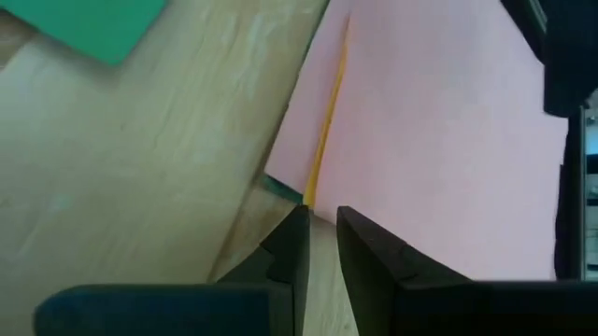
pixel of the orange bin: not visible
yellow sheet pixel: (329, 110)
